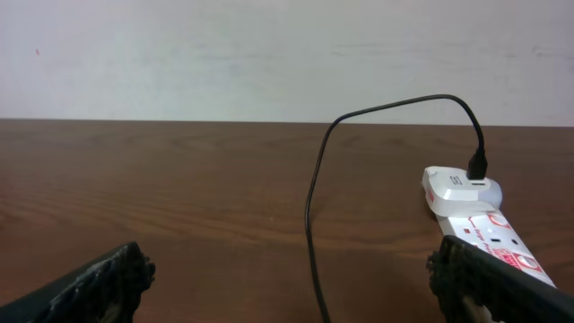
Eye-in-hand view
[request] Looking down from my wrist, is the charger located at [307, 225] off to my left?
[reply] No
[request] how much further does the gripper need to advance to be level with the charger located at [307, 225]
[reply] ~8.4 inches
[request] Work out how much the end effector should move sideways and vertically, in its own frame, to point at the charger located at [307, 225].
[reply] Right: 1.0 inches; down: 5.8 inches
